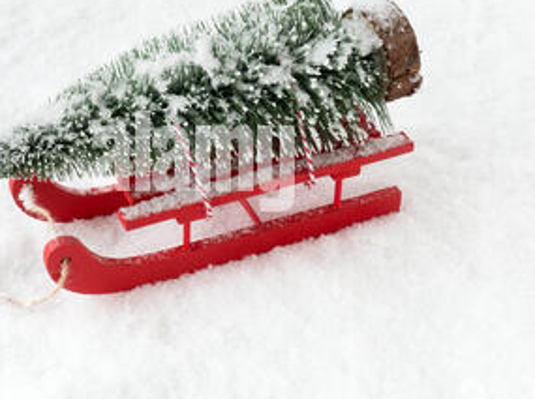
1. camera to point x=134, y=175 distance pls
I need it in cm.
44.9 centimetres
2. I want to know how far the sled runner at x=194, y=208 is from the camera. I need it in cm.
45.2 centimetres
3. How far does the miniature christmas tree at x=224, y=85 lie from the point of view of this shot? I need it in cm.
43.5 centimetres
